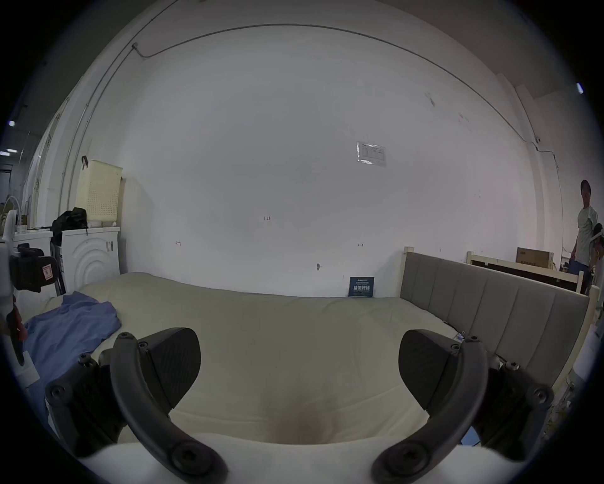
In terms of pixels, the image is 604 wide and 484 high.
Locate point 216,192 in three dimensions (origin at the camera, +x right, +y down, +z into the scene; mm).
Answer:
(-556, -323, 1049)

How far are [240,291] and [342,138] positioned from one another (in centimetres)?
123.8

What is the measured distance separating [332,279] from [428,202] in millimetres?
951

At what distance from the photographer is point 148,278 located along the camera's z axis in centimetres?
95.4

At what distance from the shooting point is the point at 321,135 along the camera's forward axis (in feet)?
3.49

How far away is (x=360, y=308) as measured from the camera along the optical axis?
87.6 centimetres

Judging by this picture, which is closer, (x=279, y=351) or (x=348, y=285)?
(x=279, y=351)

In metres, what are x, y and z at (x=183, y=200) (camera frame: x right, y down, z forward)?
(-0.817, -0.290, 1.037)

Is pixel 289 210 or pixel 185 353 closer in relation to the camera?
pixel 185 353

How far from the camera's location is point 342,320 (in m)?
0.75

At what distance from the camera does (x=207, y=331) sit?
55.8 cm

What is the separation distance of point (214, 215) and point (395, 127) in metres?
1.48

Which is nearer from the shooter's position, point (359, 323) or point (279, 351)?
point (279, 351)

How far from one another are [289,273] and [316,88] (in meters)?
1.38

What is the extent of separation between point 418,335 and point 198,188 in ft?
4.24

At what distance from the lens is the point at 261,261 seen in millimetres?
1096

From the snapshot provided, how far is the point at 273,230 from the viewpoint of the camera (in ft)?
3.58

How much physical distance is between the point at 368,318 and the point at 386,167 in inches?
39.14

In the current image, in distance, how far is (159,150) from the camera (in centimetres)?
98.6

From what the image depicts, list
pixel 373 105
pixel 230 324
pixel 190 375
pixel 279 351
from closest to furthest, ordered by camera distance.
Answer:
pixel 190 375 < pixel 279 351 < pixel 230 324 < pixel 373 105

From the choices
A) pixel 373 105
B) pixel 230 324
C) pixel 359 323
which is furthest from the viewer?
pixel 373 105

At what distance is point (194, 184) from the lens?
1.03 meters

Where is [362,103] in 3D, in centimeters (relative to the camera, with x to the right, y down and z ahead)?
(46.4, -106.7, 105.4)
